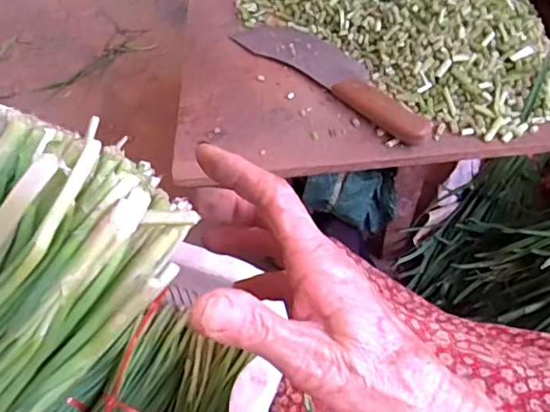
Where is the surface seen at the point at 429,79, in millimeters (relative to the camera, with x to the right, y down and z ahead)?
(172, -141, 588)

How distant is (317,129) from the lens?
1.867 feet

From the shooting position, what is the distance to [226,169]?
0.24m

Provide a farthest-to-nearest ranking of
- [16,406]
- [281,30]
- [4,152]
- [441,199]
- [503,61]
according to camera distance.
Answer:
[441,199]
[281,30]
[503,61]
[16,406]
[4,152]

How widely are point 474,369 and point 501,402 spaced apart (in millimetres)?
31

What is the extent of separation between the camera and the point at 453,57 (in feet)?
1.93

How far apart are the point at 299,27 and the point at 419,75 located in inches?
7.31

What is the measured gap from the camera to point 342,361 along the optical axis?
8.34 inches

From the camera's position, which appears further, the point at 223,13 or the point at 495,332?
the point at 223,13

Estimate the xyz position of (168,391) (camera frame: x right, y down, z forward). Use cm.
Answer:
(-10.7, 18.8, 53.1)

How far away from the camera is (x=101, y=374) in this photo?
540 mm

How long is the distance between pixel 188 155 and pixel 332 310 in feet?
1.25

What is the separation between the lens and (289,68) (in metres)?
0.64

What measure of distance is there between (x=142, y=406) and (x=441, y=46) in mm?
502

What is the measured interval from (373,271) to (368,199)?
4.35 inches

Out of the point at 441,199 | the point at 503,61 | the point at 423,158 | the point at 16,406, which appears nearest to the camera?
the point at 16,406

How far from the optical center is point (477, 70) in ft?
1.89

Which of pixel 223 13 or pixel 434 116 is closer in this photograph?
pixel 434 116

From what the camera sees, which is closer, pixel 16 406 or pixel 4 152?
pixel 4 152

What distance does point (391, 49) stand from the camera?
2.023 ft

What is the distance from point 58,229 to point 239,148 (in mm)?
383

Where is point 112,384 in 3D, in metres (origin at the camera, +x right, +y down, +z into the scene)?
(-0.164, 0.181, 0.531)

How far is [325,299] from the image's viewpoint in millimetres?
222
